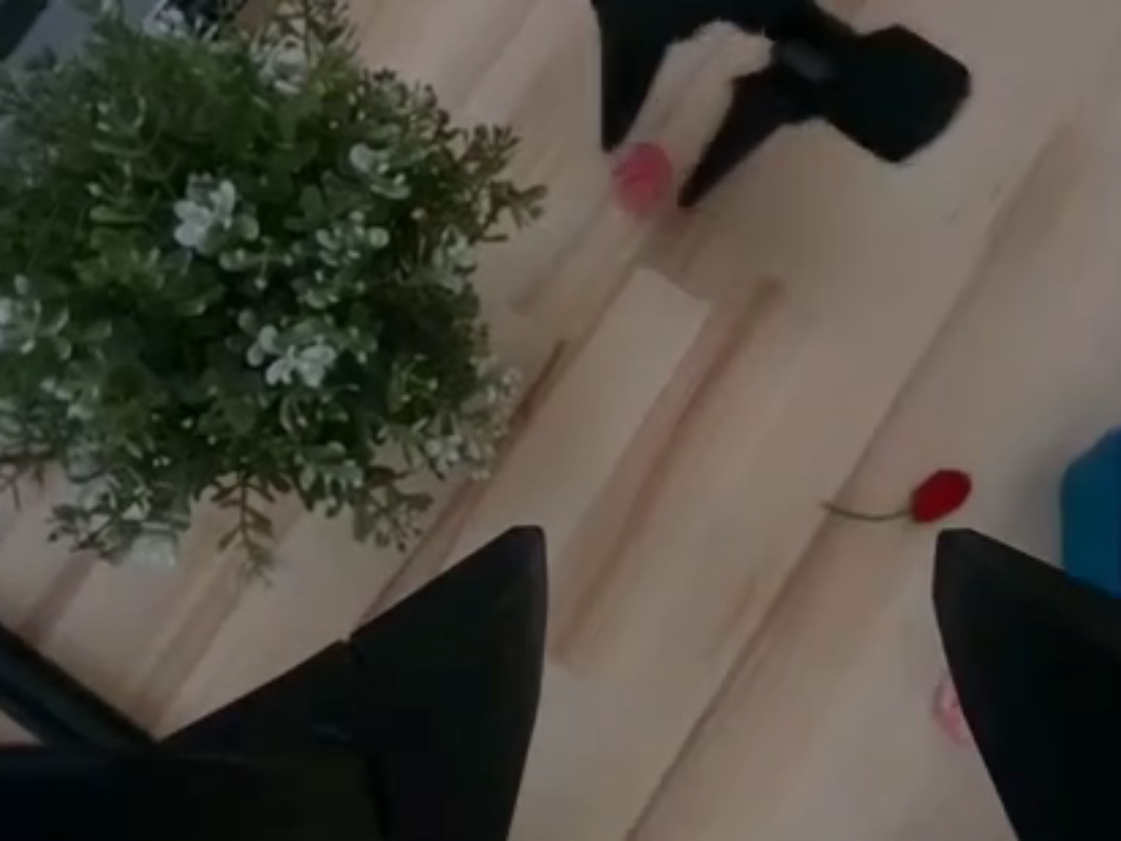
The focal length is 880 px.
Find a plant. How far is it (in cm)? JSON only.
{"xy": [186, 224], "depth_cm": 21.8}
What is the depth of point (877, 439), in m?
0.402
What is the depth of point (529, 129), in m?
0.431
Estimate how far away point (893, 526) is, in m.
0.397
